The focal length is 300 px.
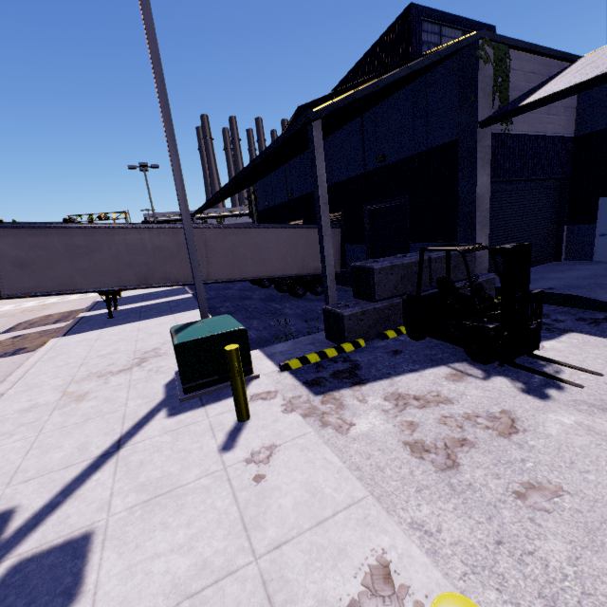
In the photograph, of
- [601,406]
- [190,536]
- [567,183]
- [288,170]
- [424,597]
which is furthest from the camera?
[288,170]

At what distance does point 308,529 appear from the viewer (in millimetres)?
2844

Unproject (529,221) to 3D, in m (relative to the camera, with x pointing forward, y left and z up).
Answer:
(12.13, -9.04, 3.28)

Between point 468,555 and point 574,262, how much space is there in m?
14.7

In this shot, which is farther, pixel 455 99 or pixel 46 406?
pixel 455 99

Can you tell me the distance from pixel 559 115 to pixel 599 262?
595 cm

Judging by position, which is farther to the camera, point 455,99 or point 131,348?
point 455,99

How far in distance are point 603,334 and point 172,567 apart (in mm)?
8731

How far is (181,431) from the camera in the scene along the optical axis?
4590 millimetres

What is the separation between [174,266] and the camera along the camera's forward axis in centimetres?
1397

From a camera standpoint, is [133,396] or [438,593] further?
[133,396]

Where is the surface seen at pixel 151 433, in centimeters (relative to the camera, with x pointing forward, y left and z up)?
(461, 231, -198)

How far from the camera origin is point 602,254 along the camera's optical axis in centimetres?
1223

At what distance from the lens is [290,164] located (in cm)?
2169

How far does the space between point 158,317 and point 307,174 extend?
13.2 m

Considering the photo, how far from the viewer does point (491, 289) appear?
9.81 metres

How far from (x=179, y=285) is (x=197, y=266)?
8105mm

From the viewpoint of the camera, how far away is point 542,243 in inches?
502

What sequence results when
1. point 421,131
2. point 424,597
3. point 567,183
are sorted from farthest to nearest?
point 567,183 > point 421,131 > point 424,597

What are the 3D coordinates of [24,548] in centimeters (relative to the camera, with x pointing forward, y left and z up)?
(298, 274, -241)

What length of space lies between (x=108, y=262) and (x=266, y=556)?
44.1 feet

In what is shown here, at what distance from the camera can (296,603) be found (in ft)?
7.50

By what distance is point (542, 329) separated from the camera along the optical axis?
283 inches
